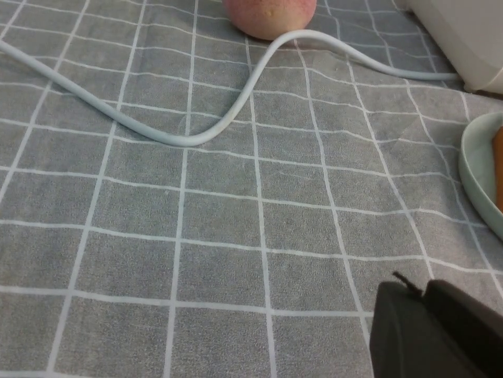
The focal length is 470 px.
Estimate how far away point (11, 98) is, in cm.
28.0
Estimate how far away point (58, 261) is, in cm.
21.2
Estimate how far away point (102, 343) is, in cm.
19.0
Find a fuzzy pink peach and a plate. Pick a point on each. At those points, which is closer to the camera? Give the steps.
Fuzzy pink peach: at (264, 19), depth ≈ 39.2 cm
Plate: at (477, 156), depth ≈ 34.6 cm
Depths: 34.6 < 39.2
Closer to the camera: plate
